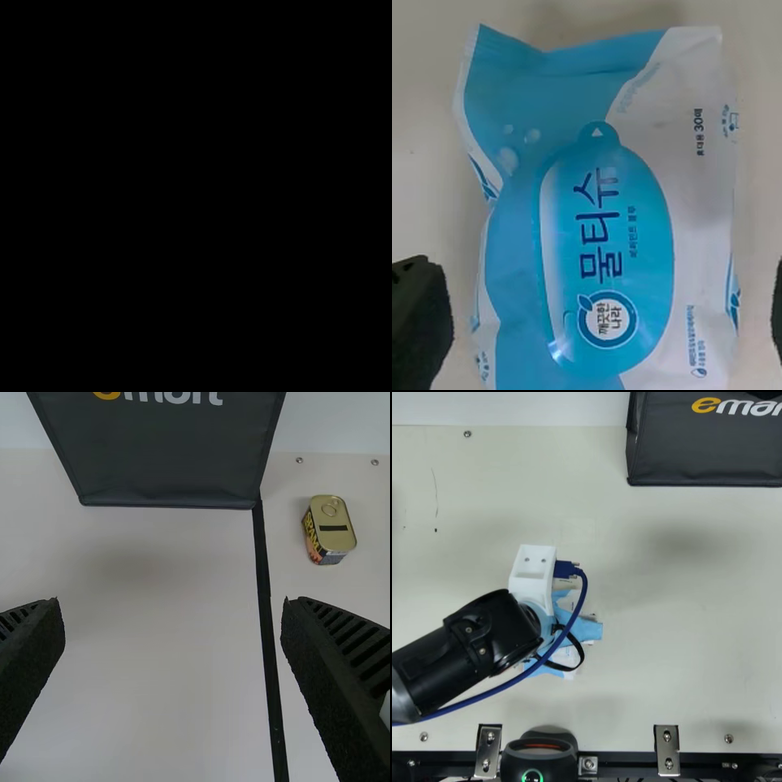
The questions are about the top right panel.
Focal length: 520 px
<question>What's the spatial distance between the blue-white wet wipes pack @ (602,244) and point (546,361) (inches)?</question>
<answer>About 1.7 in apart.</answer>
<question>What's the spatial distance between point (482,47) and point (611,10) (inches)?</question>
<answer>About 2.1 in apart.</answer>
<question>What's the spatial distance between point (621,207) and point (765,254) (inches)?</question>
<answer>About 3.3 in apart.</answer>
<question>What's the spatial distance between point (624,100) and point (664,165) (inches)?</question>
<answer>About 0.9 in apart.</answer>
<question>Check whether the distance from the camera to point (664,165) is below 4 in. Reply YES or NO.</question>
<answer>NO</answer>
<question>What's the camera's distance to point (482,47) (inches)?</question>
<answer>Close to 6.5 in.</answer>
